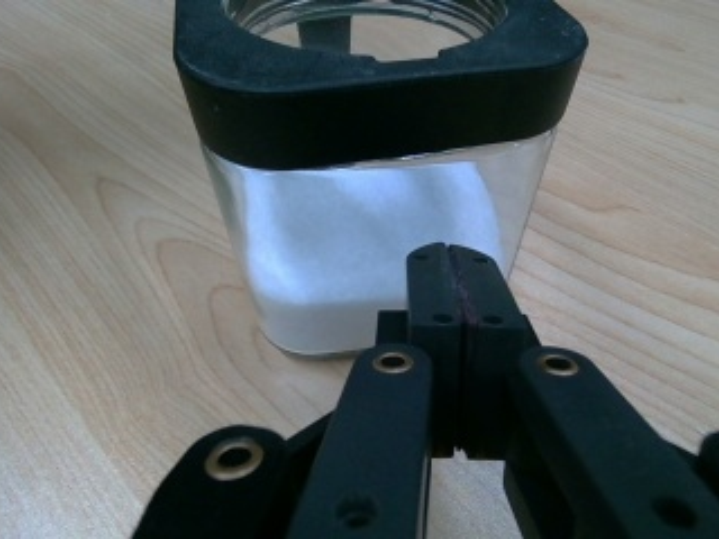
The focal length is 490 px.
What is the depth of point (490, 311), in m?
0.081
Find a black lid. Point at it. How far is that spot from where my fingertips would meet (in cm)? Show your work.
Where the fingertips would meet: at (444, 297), depth ≈ 11.2 cm
Black lid: at (295, 106), depth ≈ 7.5 cm
Forward = object depth − fingertip depth = 7.5 − 11.2 = -3.7 cm
Right of the fingertips ≈ -2.6 cm
Down from the fingertips ≈ -3.1 cm
Total distance = √(forward² + right² + down²) = √((-3.7)² + (-2.6)² + (-3.1)²) = 5.5 cm
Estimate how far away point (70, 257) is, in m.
0.156
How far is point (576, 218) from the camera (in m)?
0.178
